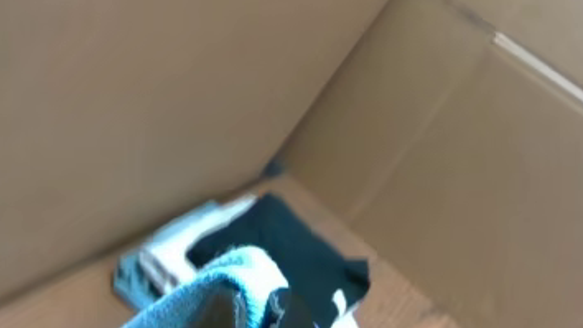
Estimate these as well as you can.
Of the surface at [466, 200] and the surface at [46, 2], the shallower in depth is the surface at [46, 2].
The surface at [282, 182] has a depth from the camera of 1.099m.
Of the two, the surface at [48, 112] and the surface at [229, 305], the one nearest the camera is the surface at [229, 305].
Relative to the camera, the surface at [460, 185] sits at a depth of 0.932m.
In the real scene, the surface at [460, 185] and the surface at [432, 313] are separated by 0.245m, point to point.
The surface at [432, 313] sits 1.001m from the camera.
